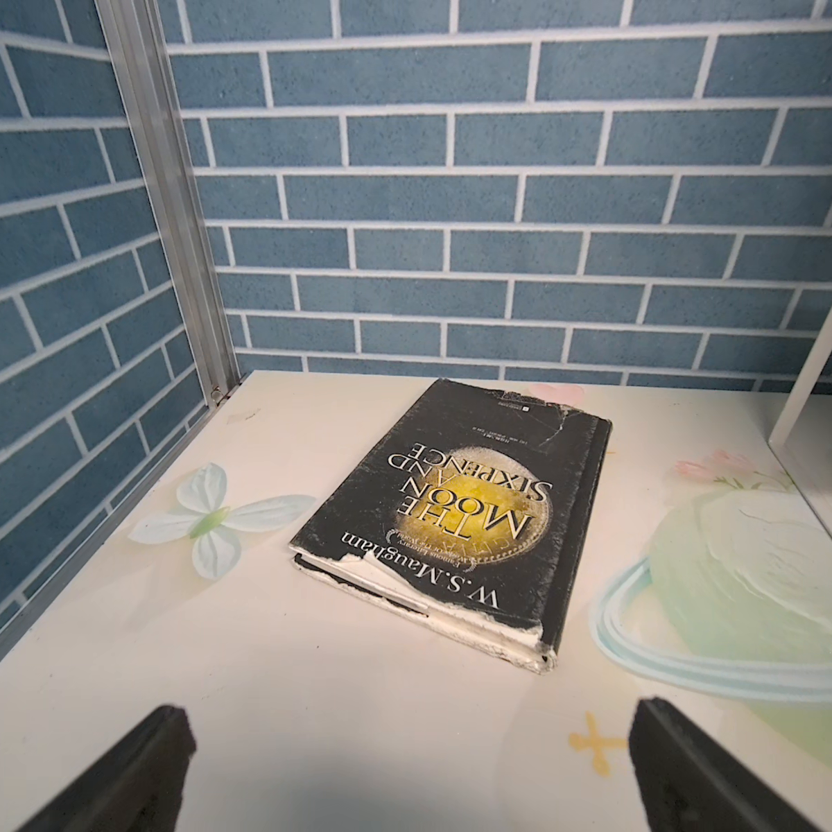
To center the gripper on the black paperback at 452,518, go left or right?

right

How far forward until the jaws are level with the black paperback at 452,518? (in centimeters) Round it.

17 cm

